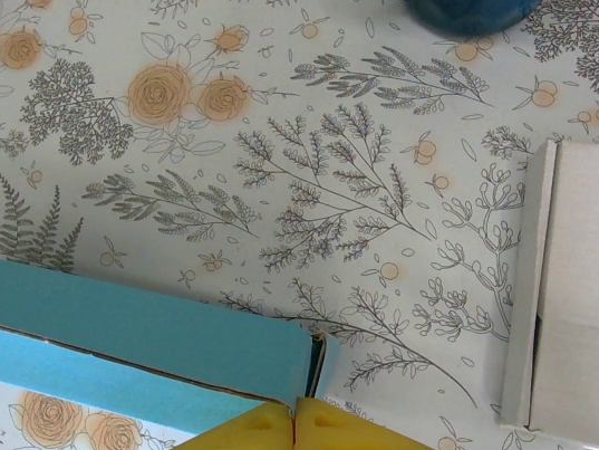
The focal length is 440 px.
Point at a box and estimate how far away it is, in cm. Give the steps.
Pixel: (572, 366)
Edges: (571, 143), (571, 439)
Apparent span = 439 − 143 = 296 px
Physical span ≈ 12.7 cm
Depth = focal length × physical span ÷ apparent span = 440 × 12.7 ÷ 296 = 18.9 cm
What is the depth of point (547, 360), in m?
0.183
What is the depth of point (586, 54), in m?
0.230
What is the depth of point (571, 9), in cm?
23.4
